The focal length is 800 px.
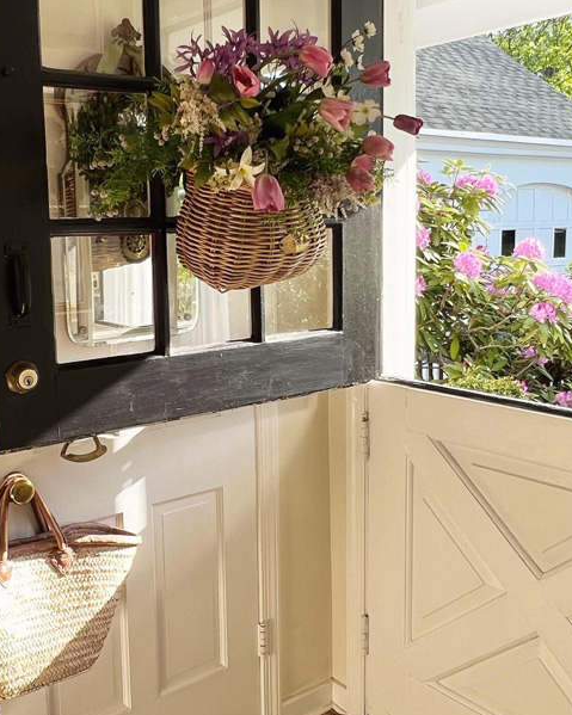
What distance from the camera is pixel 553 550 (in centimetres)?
187

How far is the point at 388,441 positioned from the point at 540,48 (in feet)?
3.56

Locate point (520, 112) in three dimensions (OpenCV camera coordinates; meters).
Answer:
(0.61, -0.64, 2.10)

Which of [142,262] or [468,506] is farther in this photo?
[468,506]

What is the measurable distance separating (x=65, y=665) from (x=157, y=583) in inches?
14.0

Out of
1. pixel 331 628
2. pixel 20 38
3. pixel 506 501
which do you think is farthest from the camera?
pixel 331 628

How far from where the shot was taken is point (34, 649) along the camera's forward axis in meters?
1.66

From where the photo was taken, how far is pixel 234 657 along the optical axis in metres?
2.24

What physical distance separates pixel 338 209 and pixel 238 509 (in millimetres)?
848

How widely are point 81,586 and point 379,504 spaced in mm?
870

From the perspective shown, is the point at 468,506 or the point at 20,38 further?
the point at 468,506

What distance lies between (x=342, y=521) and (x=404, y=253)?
2.59 feet

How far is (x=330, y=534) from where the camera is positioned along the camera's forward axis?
7.88ft

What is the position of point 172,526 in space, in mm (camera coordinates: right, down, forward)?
(-291, 434, 2060)

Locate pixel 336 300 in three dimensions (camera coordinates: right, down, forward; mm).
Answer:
(122, -141, 1973)

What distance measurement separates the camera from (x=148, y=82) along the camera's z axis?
5.15 ft

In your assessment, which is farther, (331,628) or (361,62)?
(331,628)

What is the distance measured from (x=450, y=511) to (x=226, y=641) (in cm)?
71

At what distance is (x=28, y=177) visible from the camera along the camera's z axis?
144 cm

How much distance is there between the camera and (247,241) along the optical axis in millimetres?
1525

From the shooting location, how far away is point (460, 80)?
2198 mm

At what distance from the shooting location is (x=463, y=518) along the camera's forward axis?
2047 millimetres

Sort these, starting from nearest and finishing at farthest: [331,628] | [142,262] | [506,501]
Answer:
1. [142,262]
2. [506,501]
3. [331,628]
